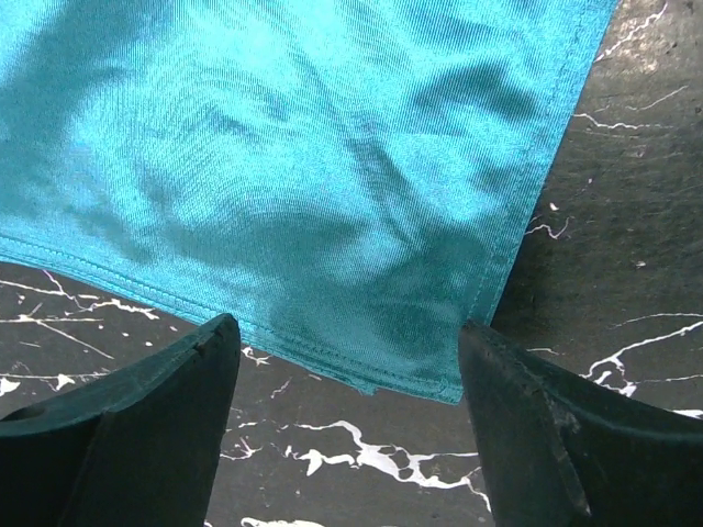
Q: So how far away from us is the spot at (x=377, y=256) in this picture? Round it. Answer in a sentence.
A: The distance between the camera and the spot at (x=377, y=256) comes out to 6in.
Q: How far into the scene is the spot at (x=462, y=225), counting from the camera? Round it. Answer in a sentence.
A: The depth at the spot at (x=462, y=225) is 6in.
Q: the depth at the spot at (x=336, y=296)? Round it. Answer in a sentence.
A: The spot at (x=336, y=296) has a depth from the camera of 6in.
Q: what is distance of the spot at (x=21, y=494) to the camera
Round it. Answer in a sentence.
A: The spot at (x=21, y=494) sits 2in from the camera.
